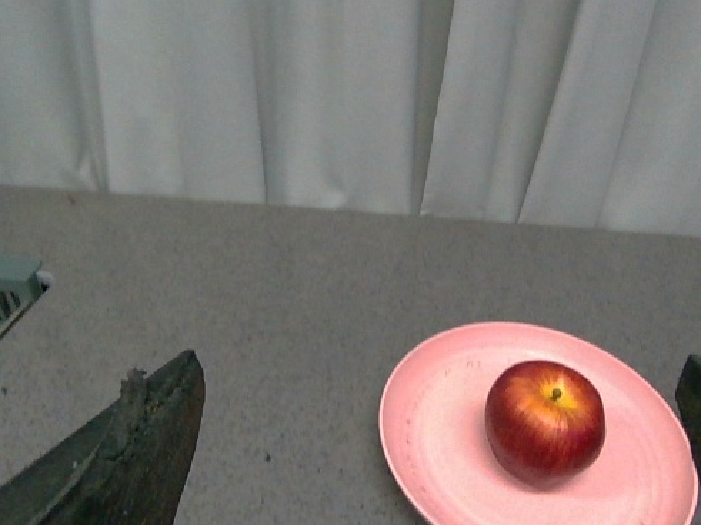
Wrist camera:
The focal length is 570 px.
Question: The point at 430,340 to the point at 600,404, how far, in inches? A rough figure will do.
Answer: Approximately 6 inches

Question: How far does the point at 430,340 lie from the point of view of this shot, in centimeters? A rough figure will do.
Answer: Approximately 48 centimeters

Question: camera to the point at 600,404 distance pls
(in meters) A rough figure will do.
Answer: Approximately 0.37 meters

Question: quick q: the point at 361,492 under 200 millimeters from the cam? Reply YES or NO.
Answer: NO

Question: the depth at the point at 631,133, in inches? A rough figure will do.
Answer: Approximately 26 inches

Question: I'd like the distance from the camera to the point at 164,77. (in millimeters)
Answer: Approximately 665 millimeters

